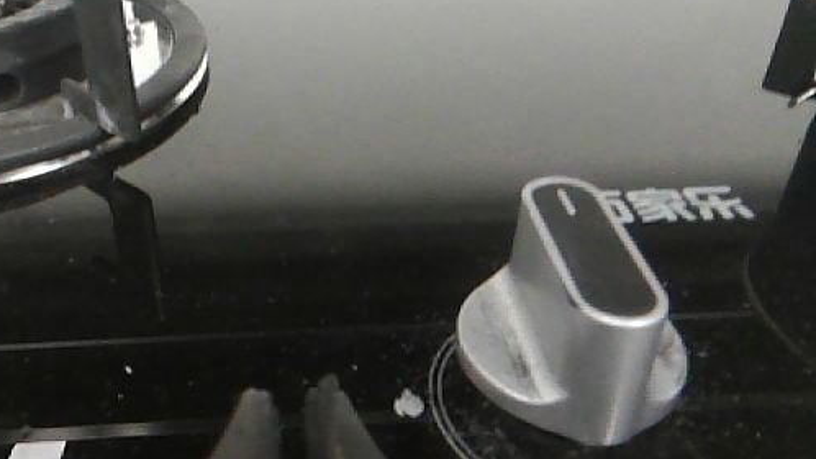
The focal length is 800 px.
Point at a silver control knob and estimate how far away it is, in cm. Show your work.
Location: (571, 343)
Endpoints: (532, 424), (629, 238)
Apparent size = sqrt((629 - 532)^2 + (424 - 238)^2) = 210 px
Physical size ≈ 3.8 cm
Depth = focal length * physical size / apparent size = 800 * 3.8 / 210 = 14.5 cm
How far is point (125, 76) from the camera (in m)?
0.241
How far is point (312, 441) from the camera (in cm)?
9.6
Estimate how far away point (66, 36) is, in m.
0.288
